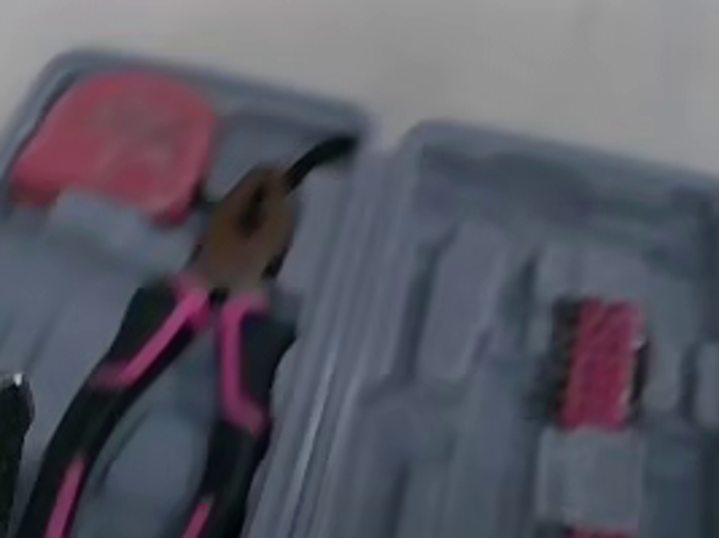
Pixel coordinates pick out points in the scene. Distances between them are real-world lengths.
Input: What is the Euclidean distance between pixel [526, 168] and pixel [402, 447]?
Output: 4.6 inches
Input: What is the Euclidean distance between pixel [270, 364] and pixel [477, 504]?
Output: 2.8 inches
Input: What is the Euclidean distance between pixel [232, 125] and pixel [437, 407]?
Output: 5.1 inches
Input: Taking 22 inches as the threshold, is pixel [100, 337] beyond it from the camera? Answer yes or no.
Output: no
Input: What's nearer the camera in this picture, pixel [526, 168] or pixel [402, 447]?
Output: pixel [402, 447]
